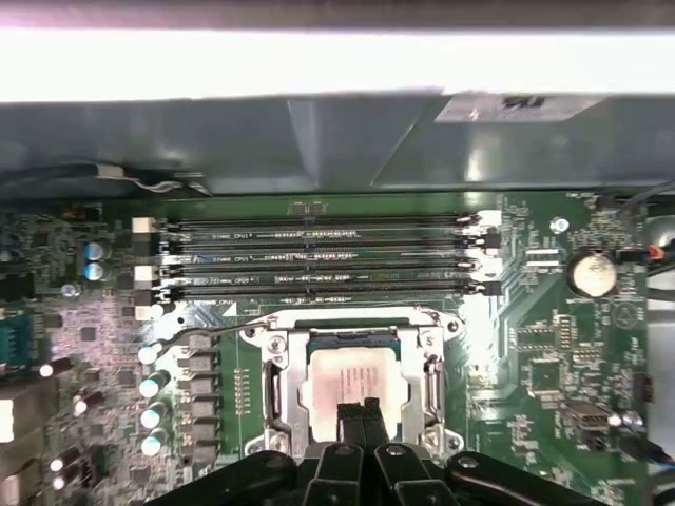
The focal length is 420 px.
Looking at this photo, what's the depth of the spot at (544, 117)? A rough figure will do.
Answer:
9 centimeters
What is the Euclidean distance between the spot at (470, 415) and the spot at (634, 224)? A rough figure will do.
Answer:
12 centimeters
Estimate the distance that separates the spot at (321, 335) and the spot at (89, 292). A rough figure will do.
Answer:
11 centimeters
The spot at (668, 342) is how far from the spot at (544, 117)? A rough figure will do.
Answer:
19 centimeters
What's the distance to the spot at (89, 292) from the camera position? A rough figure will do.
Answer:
19 centimeters
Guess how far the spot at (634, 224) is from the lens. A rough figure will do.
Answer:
20 centimeters
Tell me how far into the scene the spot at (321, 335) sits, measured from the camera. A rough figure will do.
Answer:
19 centimeters
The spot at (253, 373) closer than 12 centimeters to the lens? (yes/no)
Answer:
No
